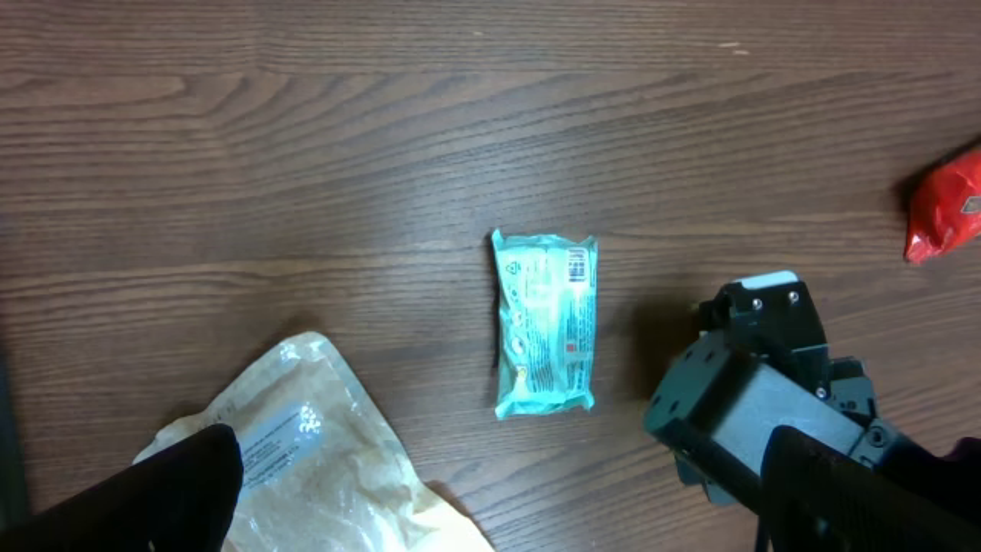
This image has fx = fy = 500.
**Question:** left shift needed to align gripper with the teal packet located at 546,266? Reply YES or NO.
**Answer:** NO.

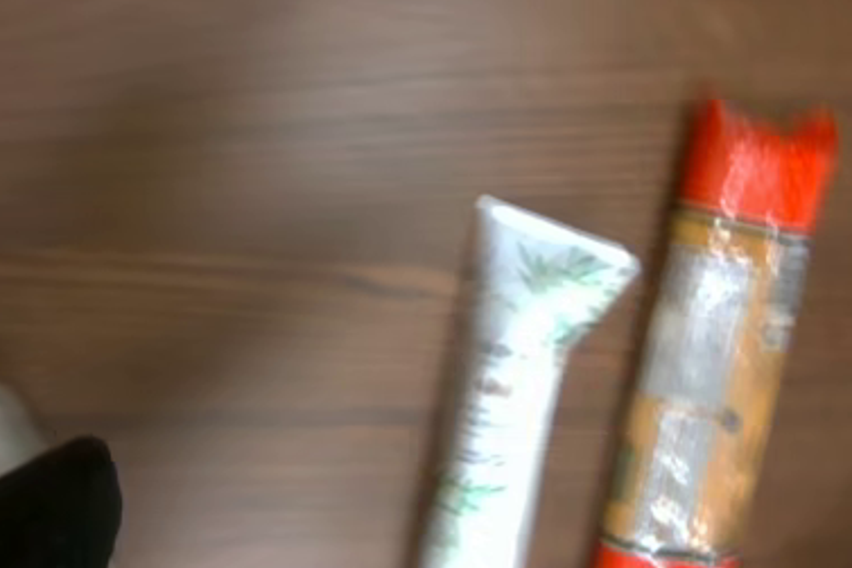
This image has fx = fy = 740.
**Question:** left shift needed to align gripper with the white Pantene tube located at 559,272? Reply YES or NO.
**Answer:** NO.

